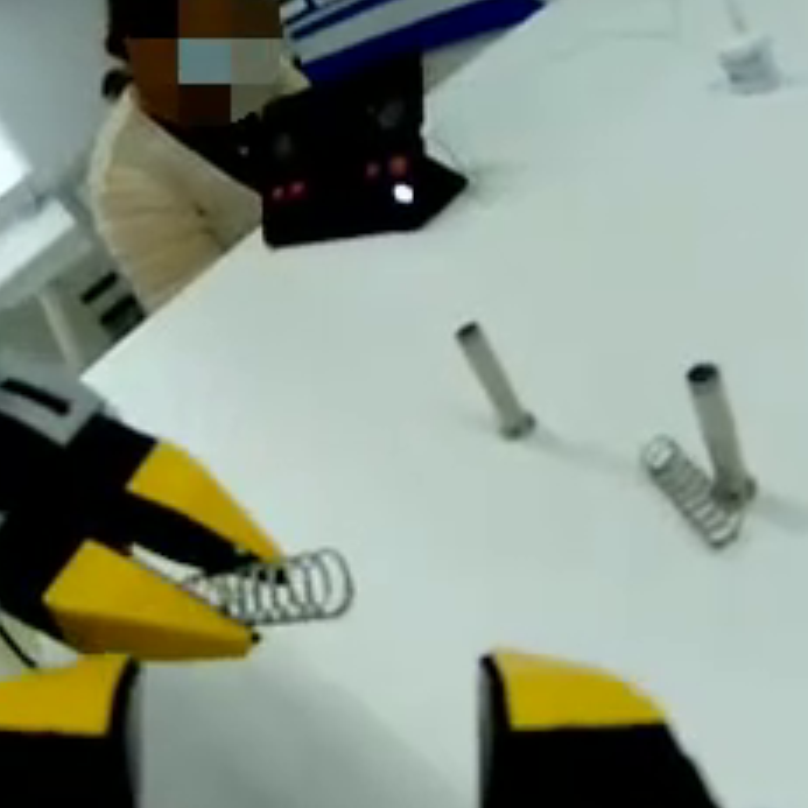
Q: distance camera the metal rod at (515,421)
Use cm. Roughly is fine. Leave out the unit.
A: 31
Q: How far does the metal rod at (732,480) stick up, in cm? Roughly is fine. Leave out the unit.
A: 6
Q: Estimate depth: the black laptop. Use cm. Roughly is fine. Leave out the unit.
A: 64
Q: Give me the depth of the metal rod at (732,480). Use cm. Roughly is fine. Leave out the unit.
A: 21
